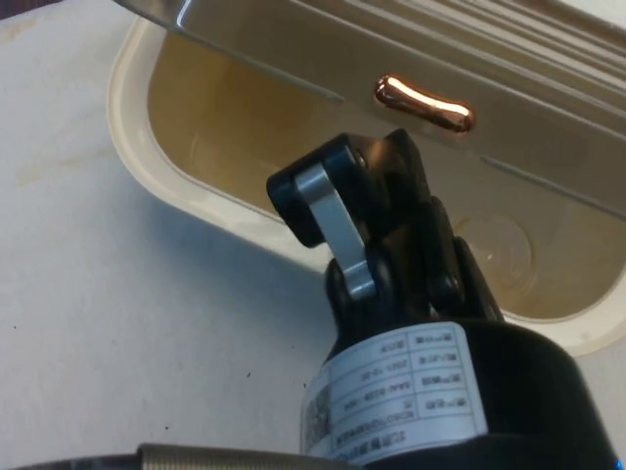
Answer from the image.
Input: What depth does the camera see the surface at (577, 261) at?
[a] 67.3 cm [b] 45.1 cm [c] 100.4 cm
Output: [b] 45.1 cm
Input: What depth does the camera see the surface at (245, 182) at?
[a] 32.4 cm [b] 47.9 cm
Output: [b] 47.9 cm
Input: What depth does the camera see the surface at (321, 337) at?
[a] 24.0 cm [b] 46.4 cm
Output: [b] 46.4 cm
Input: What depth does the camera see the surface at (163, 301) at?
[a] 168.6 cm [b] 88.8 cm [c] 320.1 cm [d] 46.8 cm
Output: [d] 46.8 cm
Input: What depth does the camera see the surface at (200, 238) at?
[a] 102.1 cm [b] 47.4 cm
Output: [b] 47.4 cm
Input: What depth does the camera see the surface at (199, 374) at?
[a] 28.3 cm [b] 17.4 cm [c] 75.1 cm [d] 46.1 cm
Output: [d] 46.1 cm
